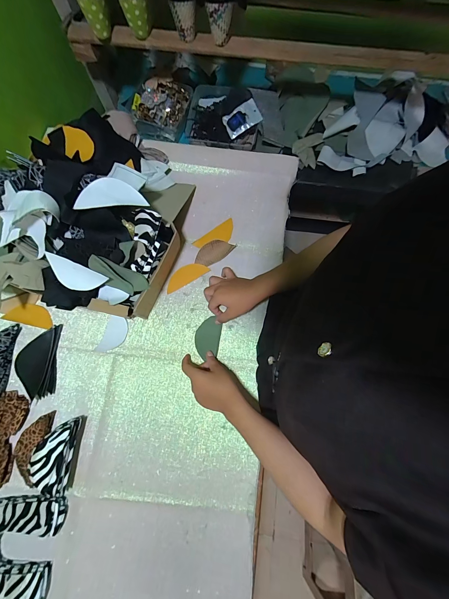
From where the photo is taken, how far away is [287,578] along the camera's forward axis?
3.474 feet

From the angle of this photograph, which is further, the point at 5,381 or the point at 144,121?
the point at 144,121

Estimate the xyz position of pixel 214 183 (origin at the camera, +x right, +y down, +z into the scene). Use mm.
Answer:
(-24, -273, 625)

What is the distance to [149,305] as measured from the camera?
54.5 centimetres

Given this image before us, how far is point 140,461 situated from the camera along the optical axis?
19.80 inches

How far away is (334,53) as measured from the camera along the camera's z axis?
56.2cm

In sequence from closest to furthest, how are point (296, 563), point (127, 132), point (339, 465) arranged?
point (339, 465) < point (127, 132) < point (296, 563)

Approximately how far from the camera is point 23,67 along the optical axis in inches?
23.41

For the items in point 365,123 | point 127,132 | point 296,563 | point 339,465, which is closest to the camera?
point 339,465

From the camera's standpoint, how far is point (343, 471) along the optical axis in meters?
0.214

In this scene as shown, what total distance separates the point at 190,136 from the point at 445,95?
0.784 meters

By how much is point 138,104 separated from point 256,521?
1.034m

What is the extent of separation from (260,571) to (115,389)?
112.3 cm

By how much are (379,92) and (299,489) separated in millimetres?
907

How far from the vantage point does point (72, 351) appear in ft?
1.796

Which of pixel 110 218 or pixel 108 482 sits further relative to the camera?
pixel 108 482

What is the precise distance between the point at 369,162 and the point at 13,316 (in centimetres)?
95.3

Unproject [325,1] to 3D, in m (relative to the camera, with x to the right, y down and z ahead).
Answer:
(0.226, -0.666, 0.594)

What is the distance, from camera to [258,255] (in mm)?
597

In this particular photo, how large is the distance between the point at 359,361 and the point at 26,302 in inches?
24.91

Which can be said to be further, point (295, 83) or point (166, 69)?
point (166, 69)

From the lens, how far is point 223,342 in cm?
55.7

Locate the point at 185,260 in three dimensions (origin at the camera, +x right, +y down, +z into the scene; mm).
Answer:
(-86, -87, 589)
